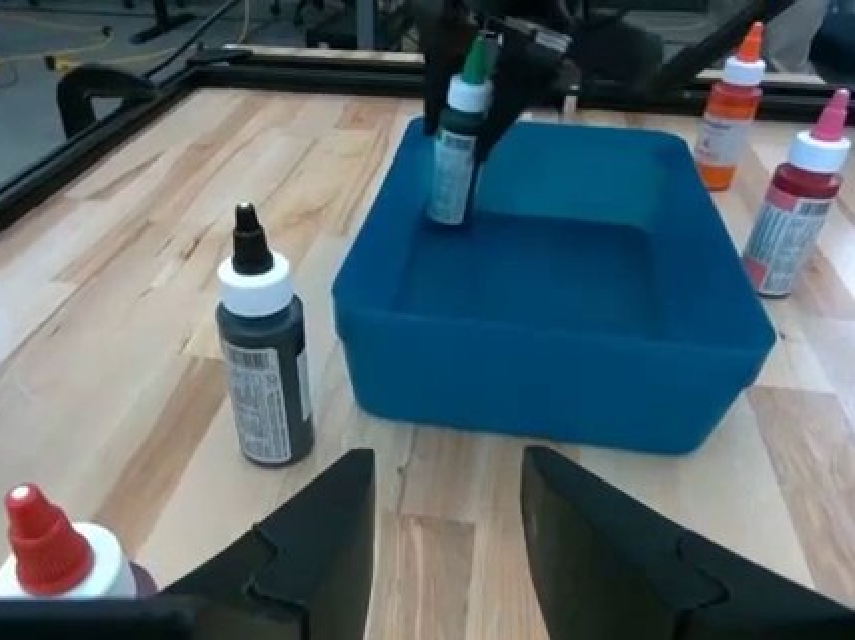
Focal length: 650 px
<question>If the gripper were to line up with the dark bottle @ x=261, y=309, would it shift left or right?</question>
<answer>left</answer>
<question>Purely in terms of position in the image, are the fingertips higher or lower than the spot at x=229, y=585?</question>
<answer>In the image, the fingertips appear higher than the spot at x=229, y=585.</answer>
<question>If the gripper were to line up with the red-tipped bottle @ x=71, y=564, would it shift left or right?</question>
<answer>left</answer>
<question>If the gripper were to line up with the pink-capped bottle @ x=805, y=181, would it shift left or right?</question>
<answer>right</answer>
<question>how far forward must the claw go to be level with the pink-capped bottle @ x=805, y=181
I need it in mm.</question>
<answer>About 279 mm along the axis.</answer>
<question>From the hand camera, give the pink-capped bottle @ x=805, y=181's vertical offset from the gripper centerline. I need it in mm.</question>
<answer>About 30 mm up.</answer>
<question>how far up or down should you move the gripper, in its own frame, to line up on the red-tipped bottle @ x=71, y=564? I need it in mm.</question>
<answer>It's 31 mm down in the gripper's frame.</answer>
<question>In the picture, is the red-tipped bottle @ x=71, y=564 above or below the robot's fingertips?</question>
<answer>In the picture, the red-tipped bottle @ x=71, y=564 is below the robot's fingertips.</answer>
